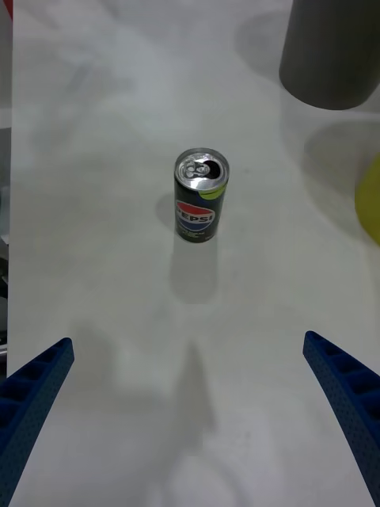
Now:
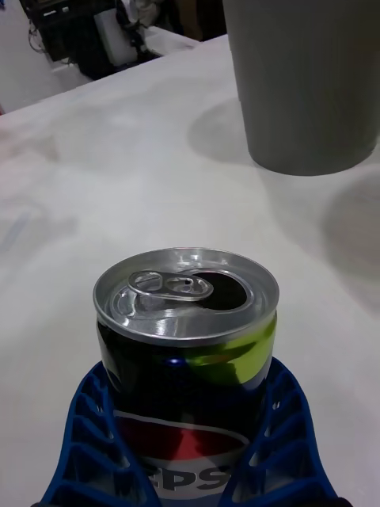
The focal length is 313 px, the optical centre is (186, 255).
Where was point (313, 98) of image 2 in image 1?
[339, 47]
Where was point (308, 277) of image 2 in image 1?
[286, 173]
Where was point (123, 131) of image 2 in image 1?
[178, 7]
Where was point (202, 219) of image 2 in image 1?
[229, 114]
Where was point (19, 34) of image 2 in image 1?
out of view
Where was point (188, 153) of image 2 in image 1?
[231, 54]
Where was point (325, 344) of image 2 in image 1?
[281, 210]
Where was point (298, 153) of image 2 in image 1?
[313, 86]
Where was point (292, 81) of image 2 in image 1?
[330, 28]
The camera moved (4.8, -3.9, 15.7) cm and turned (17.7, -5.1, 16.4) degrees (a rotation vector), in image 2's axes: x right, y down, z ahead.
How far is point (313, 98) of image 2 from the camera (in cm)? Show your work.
Same point in image 1: (339, 47)
Lens distortion: too large to triangulate
Depth: about 29.0 cm
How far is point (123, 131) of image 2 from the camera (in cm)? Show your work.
Same point in image 1: (178, 7)
Lens distortion: too large to triangulate
Depth: about 54.2 cm
